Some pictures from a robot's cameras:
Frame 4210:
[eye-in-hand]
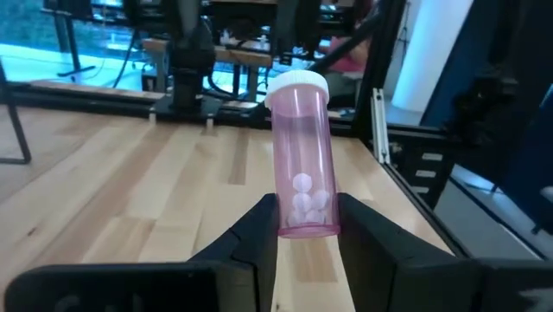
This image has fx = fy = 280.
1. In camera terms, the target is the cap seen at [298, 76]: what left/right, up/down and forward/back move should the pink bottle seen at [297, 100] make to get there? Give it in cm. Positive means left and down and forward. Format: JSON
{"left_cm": -0.1, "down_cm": -1.0, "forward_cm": 0.1}
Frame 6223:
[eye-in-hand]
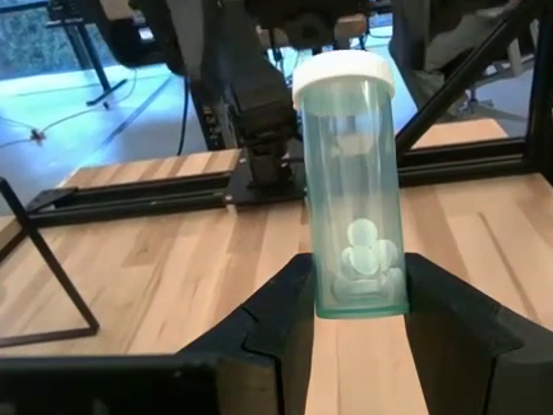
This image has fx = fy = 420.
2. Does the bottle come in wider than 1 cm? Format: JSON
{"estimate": true}
